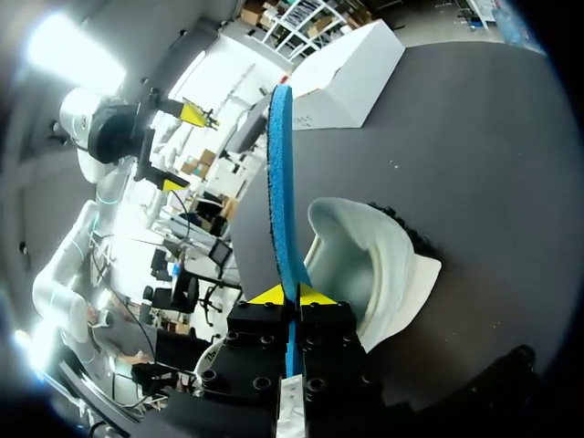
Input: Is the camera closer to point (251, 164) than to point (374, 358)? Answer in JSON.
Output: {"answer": false}
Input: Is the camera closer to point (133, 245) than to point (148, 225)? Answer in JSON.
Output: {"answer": false}
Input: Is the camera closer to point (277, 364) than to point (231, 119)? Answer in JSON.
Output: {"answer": true}
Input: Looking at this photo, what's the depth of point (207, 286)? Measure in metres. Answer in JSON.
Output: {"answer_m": 2.89}
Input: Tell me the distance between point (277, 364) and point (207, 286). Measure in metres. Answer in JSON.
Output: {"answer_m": 3.39}
